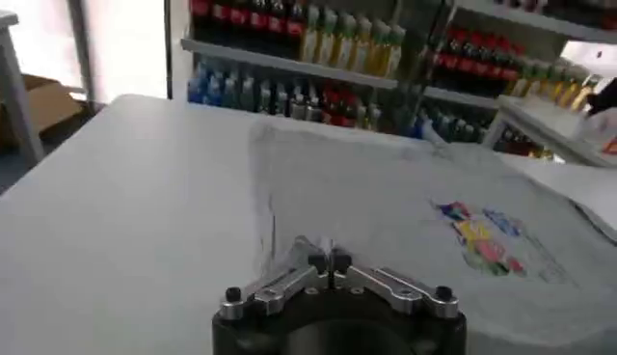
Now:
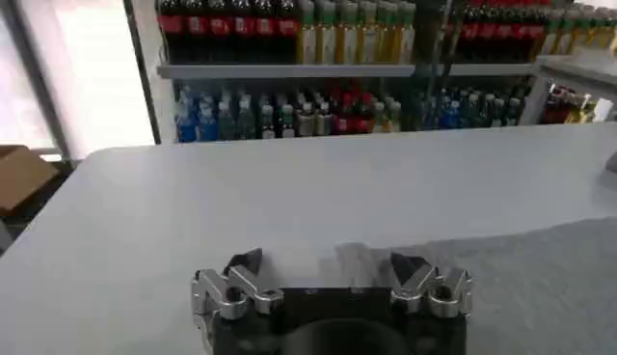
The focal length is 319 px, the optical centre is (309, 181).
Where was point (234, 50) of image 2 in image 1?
[247, 38]
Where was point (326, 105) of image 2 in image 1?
[316, 100]
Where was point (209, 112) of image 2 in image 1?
[217, 85]
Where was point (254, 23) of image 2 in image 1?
[266, 19]
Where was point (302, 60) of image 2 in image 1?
[302, 58]
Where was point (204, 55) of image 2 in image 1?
[221, 37]
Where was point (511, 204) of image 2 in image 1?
[356, 174]
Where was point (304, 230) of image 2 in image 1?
[227, 157]
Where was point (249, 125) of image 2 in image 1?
[248, 103]
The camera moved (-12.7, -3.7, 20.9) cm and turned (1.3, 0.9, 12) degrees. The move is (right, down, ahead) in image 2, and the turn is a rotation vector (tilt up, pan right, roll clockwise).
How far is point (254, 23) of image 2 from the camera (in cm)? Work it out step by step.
Same point in image 1: (266, 19)
Lens distortion: small
Corrected for the turn = (266, 19) rotated by (-1.3, -0.9, -12) degrees = (230, 40)
Parallax in x = 230 − 254 = -24 px
Pixels from centre = 230 − 309 = -79 px
Depth = (focal length × move right − pixels from centre × move ahead) / parallax = (319 × (-12.7) − (-79) × 20.9) / (-24) = (-4051.3 − (-1651.1)) / (-24) = -2400.2 / (-24) = 100.0 cm
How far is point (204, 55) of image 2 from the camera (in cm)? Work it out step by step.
Same point in image 1: (221, 37)
Lens distortion: small
Corrected for the turn = (221, 37) rotated by (-1.3, -0.9, -12) degrees = (189, 67)
Parallax in x = 189 − 204 = -15 px
Pixels from centre = 189 − 309 = -120 px
Depth = (focal length × move right − pixels from centre × move ahead) / parallax = (319 × (-12.7) − (-120) × 20.9) / (-15) = (-4051.3 − (-2508)) / (-15) = -1543.3 / (-15) = 102.9 cm
